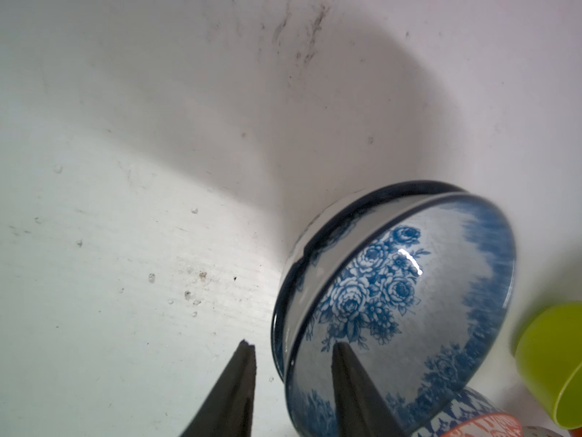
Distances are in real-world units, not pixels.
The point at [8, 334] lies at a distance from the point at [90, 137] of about 111mm.
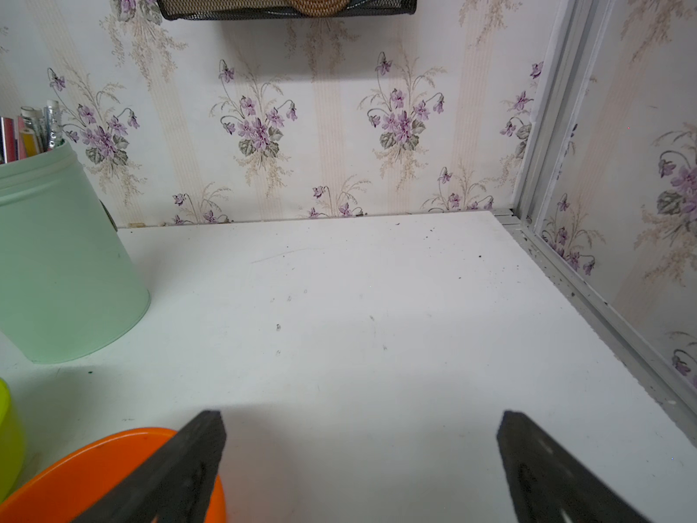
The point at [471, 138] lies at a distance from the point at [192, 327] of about 461mm.
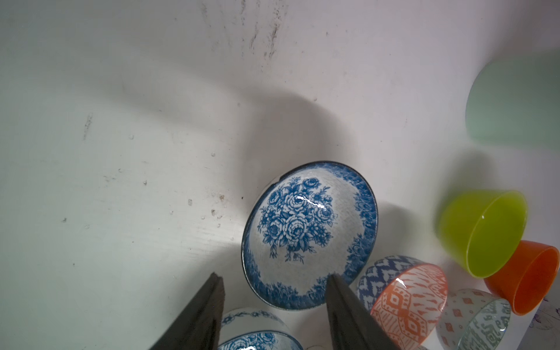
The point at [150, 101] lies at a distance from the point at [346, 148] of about 183mm.
